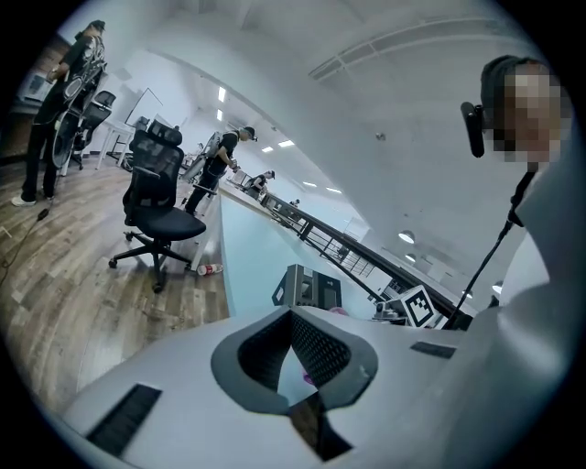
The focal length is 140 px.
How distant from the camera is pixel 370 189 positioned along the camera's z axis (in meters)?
3.49

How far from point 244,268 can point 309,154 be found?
2.86 meters

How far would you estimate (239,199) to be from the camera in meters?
1.54

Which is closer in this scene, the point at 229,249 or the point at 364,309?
the point at 229,249

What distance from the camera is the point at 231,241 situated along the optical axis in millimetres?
422

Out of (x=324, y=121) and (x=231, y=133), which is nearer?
(x=231, y=133)

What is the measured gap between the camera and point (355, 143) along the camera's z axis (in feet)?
8.74

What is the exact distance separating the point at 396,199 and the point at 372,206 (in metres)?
0.81

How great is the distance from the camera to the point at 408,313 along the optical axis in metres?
0.16

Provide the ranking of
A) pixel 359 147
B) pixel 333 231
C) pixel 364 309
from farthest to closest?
pixel 359 147 → pixel 333 231 → pixel 364 309

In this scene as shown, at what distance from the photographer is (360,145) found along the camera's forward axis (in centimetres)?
267.7

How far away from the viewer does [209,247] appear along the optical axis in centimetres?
164.9

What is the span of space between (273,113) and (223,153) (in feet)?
3.75

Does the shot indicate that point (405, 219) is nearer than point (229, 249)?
No

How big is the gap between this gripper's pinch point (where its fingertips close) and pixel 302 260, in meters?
0.64

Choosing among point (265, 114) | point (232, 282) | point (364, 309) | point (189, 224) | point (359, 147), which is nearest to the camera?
point (232, 282)

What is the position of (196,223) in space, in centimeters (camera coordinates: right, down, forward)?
(-74.6, -7.5, 95.8)

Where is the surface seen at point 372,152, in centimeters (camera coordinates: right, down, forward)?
(182.8, -184.5, 262.4)

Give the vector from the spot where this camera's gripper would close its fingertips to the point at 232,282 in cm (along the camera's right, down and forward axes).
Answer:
(-12.8, 4.6, 14.8)

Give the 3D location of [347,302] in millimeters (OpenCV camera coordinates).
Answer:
(247, 308, 553)

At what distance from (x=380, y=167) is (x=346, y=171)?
84.8cm

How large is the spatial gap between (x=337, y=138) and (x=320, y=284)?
325.4cm

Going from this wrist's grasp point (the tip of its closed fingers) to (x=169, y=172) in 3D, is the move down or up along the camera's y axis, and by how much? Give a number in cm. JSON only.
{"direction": "up", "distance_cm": 58.2}

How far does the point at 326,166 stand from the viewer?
2.89 m

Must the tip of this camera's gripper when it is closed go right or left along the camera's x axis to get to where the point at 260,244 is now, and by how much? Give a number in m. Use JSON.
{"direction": "left", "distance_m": 0.140}

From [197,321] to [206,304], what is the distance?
186mm

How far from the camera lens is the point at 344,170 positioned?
10.149 ft
